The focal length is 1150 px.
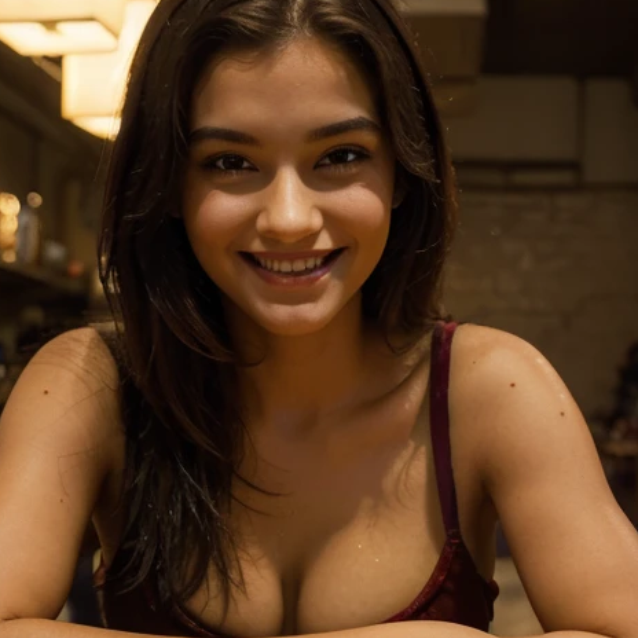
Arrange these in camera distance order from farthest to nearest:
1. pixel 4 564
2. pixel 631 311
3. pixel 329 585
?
pixel 631 311 > pixel 329 585 > pixel 4 564

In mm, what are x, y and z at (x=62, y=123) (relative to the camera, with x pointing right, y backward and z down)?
(-2044, -9292, -1557)

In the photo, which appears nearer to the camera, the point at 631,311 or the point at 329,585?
the point at 329,585

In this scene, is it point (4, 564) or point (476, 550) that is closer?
point (4, 564)

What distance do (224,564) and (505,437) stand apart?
1.24 feet

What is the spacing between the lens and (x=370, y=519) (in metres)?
1.46

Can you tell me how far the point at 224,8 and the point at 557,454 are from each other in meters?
0.65

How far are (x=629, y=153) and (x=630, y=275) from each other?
1.18 metres

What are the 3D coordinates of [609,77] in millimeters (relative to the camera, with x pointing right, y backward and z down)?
(2754, -11062, -2279)

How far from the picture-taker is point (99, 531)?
1.57 metres

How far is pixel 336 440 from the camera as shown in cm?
153

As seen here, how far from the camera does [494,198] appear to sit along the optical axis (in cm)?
1138

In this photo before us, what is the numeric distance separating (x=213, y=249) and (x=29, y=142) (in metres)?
8.20

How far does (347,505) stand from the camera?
1.48 metres

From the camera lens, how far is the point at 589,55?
10.3 metres

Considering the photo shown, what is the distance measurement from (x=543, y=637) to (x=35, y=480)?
23.0 inches

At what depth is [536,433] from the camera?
139 cm

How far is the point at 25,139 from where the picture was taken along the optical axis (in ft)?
29.7

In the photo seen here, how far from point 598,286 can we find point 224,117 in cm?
1048

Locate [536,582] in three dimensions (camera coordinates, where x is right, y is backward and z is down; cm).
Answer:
(25, -130, 30)

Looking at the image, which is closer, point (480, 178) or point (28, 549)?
point (28, 549)

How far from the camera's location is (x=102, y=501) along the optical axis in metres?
1.52

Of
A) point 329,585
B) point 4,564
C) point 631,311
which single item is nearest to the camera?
point 4,564
